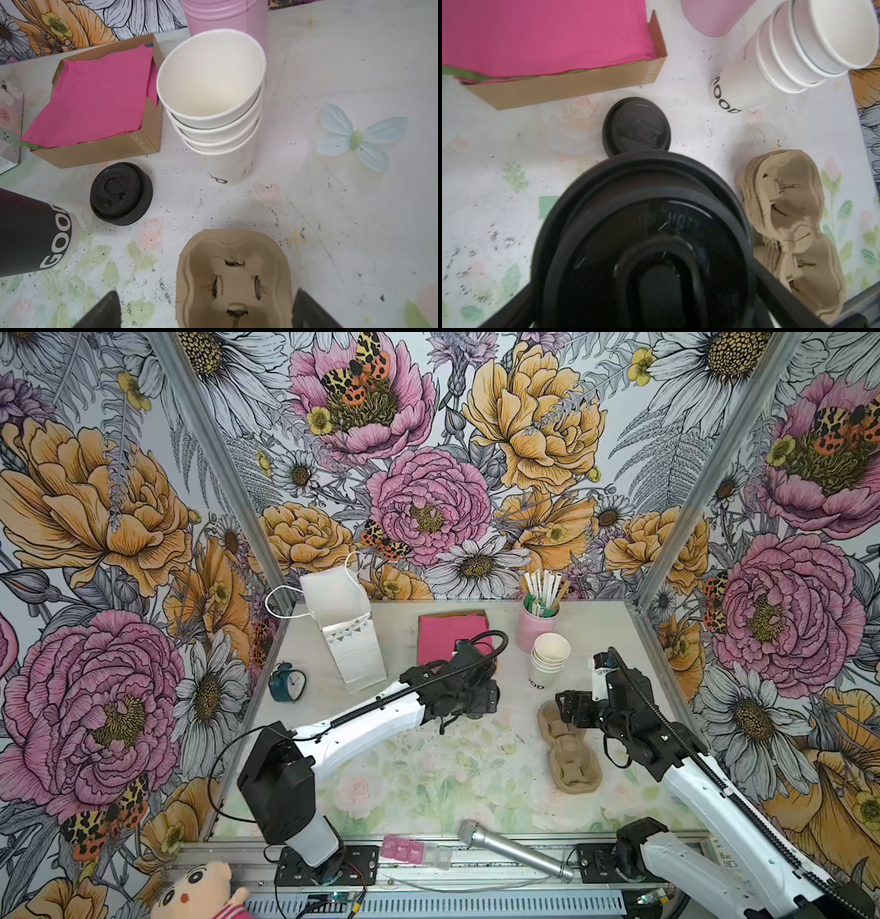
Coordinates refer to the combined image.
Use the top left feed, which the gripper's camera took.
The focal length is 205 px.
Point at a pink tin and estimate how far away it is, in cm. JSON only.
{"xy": [223, 13], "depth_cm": 22.1}
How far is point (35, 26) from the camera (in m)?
0.511
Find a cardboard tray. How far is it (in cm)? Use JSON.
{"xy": [109, 149], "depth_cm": 34.0}
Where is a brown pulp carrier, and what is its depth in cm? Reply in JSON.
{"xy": [194, 254], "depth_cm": 21.4}
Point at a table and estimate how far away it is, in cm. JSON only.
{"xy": [363, 213], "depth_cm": 24.9}
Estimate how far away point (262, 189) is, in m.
0.288
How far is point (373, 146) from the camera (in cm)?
27.5
